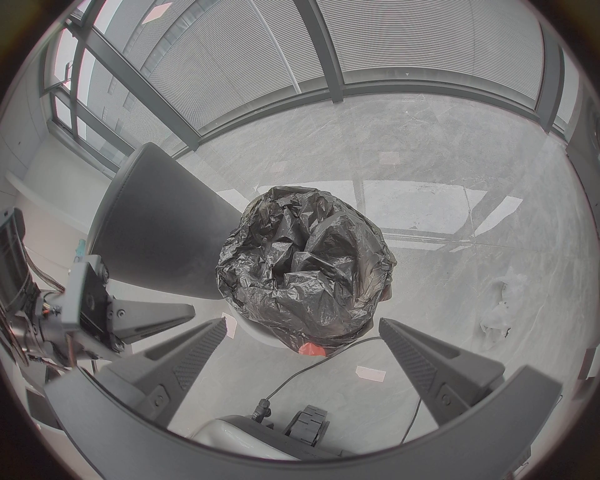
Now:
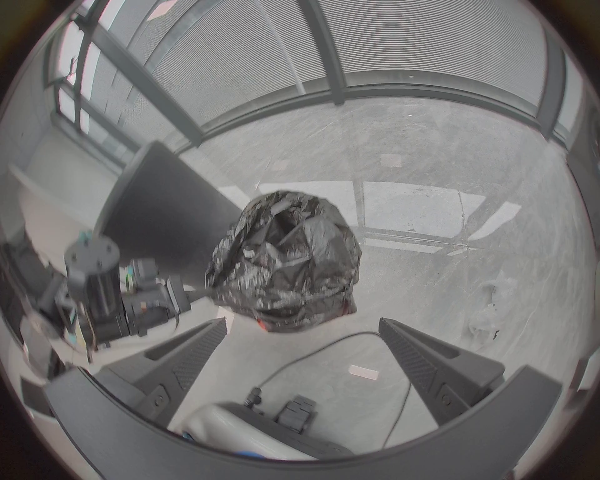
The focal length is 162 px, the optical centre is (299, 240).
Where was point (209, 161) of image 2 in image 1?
[207, 164]
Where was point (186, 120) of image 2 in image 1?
[182, 124]
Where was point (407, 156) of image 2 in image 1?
[409, 152]
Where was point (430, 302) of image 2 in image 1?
[441, 302]
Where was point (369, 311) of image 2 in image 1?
[378, 315]
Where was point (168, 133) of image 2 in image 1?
[165, 138]
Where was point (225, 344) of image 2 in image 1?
[230, 352]
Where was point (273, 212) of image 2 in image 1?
moved
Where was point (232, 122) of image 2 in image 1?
[229, 125]
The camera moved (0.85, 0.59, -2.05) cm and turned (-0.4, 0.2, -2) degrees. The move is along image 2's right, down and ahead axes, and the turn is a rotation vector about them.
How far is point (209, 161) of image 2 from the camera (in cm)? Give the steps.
Same point in image 1: (207, 164)
Lens distortion: too large to triangulate
Estimated depth ≈ 111.0 cm
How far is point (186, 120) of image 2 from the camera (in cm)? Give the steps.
Same point in image 1: (182, 124)
Lens distortion: too large to triangulate
Estimated depth ≈ 116.5 cm
